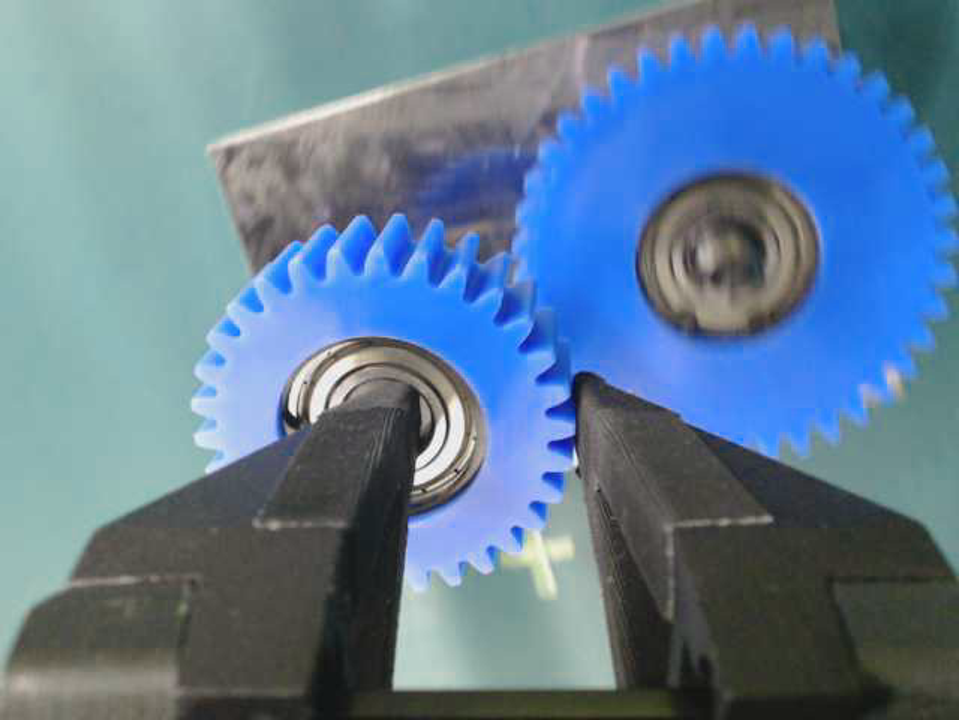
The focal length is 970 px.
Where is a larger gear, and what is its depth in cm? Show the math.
Location: (734, 239)
Edge pixels: (557, 141), (939, 317)
Apparent size = √((939 − 557)² + (317 − 141)²) = 421 px
Actual size ≈ 8.0 cm
Depth = focal length × actual size ÷ apparent size = 970 × 8.0 ÷ 421 = 18.4 cm
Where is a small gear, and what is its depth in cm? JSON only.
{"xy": [354, 308], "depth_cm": 16.6}
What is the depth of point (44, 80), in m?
0.261
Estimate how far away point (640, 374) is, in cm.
19.6
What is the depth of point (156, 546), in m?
0.092
